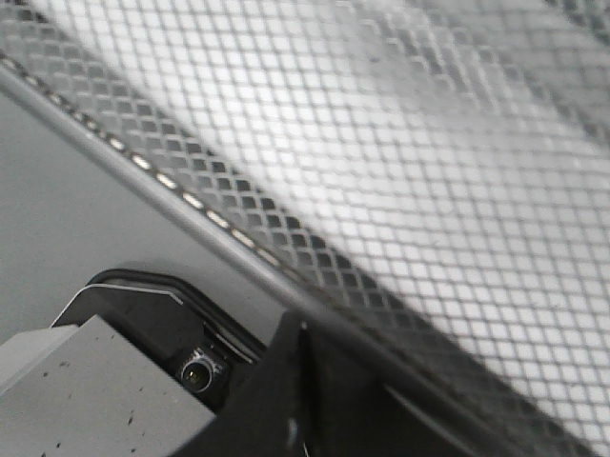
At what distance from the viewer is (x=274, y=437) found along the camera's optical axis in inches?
2.52

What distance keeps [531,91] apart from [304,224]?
0.330ft

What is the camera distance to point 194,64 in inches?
7.47

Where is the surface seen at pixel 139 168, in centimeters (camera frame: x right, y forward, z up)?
(-6.1, 17.8, 1.8)

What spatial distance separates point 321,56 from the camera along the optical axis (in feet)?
0.613

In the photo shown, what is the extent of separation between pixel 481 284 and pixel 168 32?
0.159 m

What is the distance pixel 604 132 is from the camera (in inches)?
7.04

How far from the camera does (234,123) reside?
0.189 metres

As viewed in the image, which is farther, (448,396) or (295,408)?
(448,396)

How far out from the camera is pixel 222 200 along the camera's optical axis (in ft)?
0.614

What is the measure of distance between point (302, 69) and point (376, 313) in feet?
0.333

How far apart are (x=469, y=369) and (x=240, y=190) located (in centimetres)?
11.4

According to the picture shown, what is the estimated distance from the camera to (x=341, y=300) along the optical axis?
0.610 ft

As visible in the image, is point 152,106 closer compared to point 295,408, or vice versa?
point 295,408

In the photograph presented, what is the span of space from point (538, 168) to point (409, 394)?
0.328 ft

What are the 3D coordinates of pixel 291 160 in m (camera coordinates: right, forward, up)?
(-0.004, 0.186, 0.023)

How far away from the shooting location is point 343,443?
0.062 meters

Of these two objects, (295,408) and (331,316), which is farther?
(331,316)

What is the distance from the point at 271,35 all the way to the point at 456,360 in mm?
148

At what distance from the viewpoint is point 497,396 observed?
18.4cm

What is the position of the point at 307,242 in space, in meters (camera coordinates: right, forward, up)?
(0.002, 0.186, -0.010)
